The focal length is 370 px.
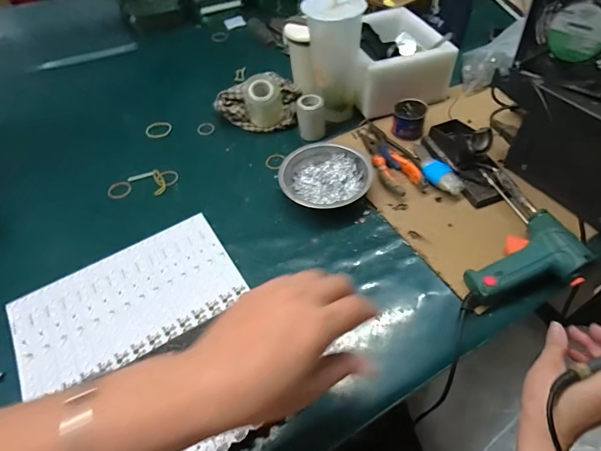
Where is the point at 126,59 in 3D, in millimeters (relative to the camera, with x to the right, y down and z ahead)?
(-380, -367, 847)

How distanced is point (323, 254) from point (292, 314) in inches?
9.65

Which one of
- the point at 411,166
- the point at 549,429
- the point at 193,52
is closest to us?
the point at 549,429

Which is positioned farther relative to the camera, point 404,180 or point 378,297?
point 404,180

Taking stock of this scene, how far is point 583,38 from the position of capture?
371 mm

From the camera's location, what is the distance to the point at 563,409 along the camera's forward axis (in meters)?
0.321

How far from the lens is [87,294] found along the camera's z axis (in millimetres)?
459

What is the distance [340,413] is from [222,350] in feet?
0.624

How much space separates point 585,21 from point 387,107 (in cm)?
29.1

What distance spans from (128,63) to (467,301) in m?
0.845

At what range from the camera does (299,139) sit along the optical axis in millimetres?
631

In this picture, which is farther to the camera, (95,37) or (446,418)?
(95,37)

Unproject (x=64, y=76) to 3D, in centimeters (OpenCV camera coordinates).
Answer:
(-45.0, -28.7, 74.8)

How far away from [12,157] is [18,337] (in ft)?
1.043

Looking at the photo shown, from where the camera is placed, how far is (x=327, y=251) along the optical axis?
47.2 centimetres

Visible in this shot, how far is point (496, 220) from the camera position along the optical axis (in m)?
0.469

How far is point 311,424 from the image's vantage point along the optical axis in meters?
0.347

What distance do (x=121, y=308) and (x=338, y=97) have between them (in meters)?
0.443

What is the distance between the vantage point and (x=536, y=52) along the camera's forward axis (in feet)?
1.421

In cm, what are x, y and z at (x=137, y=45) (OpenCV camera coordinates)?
(-37.6, -41.9, 89.0)

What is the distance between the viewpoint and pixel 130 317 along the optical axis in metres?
0.437

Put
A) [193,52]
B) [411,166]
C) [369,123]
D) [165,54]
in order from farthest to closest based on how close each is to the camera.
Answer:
1. [193,52]
2. [165,54]
3. [369,123]
4. [411,166]
